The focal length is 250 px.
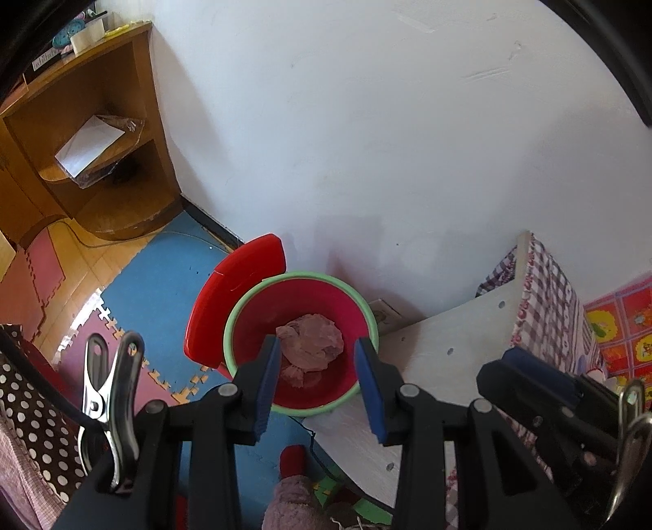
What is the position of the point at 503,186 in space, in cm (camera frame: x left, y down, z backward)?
(-22.7, -11.2, -22.2)

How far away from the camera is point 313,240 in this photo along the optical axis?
57.2cm

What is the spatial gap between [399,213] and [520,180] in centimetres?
19.7

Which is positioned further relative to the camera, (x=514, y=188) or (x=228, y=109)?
(x=228, y=109)

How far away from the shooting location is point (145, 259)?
0.835 m

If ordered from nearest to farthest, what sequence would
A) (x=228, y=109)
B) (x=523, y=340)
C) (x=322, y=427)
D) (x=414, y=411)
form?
(x=414, y=411)
(x=523, y=340)
(x=228, y=109)
(x=322, y=427)

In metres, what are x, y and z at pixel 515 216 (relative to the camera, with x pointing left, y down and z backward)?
(-0.257, -0.080, -0.238)

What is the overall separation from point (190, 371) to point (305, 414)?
0.597 metres

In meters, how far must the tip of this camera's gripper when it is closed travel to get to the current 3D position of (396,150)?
0.276

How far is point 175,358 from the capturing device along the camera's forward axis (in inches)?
29.43

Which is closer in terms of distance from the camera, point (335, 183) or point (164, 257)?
point (335, 183)

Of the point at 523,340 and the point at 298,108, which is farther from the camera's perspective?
the point at 298,108

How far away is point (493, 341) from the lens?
26.0 cm

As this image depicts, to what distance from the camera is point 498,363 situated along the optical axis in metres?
0.084

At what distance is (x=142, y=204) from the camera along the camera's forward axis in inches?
31.57

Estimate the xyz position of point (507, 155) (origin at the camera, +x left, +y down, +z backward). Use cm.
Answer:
(-21.5, -13.8, -19.2)

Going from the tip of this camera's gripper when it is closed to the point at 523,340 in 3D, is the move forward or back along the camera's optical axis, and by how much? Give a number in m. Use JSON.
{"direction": "forward", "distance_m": 0.031}

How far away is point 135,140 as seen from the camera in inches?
19.51

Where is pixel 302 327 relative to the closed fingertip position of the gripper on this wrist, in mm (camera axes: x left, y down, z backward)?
(29, 78, -436)

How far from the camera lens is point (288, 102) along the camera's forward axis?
30.9 cm

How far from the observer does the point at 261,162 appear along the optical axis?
457 mm

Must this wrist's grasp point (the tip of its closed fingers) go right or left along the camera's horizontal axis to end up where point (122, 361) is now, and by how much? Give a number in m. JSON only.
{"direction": "left", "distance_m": 0.053}

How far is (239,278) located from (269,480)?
0.753m

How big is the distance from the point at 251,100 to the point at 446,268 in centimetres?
44.3

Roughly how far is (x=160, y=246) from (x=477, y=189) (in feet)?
3.396

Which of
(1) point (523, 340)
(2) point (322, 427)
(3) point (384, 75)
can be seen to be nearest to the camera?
(1) point (523, 340)

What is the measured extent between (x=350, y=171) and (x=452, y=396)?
35.9 centimetres
